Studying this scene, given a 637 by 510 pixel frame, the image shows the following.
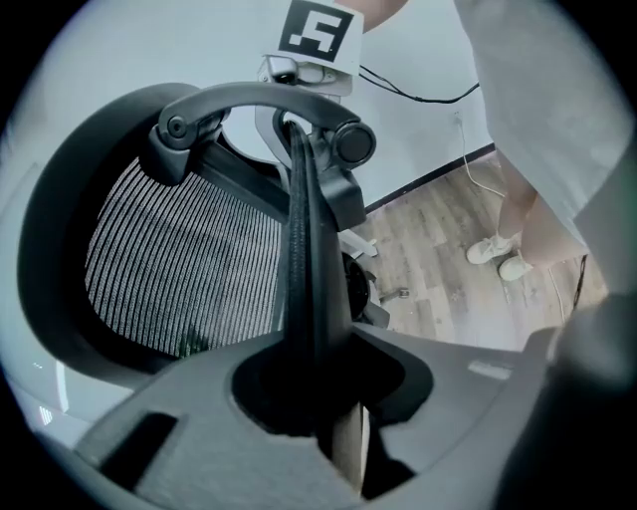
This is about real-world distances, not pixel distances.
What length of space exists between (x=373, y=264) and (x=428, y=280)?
399 millimetres

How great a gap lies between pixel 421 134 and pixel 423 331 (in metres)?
1.123

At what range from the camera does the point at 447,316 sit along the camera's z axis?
2.162 ft

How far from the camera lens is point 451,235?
748mm

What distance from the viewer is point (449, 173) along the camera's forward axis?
0.806 meters

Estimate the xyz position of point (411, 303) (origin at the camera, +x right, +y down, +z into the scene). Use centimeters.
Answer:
(56.1, 30.2, 82.5)

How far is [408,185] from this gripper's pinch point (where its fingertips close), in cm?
119.5

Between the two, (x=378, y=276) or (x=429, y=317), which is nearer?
(x=429, y=317)

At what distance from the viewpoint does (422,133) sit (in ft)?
1.978

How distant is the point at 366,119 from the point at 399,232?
75.0 centimetres

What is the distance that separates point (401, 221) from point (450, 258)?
1.398 ft

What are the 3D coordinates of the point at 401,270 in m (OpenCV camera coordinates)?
(0.538, 0.105, 0.929)

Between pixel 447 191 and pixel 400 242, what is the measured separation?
0.496m

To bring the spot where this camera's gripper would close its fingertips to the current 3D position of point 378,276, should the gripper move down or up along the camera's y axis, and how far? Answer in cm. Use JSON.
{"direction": "down", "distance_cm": 10.3}

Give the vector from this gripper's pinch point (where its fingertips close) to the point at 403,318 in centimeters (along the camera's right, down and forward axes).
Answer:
(50.8, 34.4, 71.9)

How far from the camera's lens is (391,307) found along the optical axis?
90.4 centimetres

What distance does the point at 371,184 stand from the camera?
37.84 inches

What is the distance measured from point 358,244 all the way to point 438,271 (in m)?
0.526

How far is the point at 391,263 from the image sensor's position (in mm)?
989

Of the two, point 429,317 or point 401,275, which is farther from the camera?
point 401,275

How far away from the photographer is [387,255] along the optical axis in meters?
1.027

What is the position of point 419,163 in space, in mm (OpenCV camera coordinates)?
(638, -589, 783)

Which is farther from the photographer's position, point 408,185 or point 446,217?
point 408,185

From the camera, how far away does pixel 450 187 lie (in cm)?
79.4
